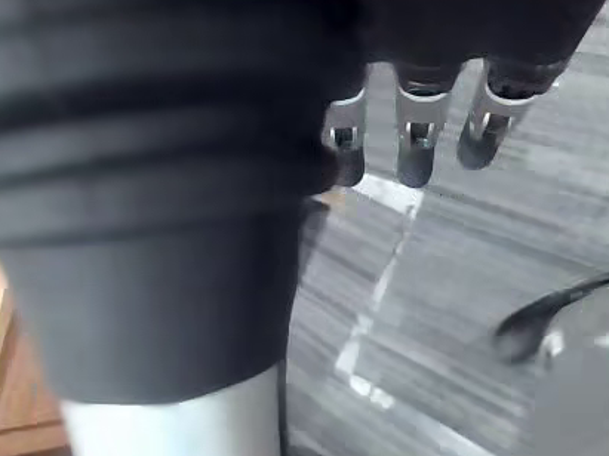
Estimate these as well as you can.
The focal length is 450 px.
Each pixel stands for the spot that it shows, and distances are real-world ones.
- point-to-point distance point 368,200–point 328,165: 70.1cm.
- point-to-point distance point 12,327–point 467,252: 56.6cm.
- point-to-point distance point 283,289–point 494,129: 11.9cm.
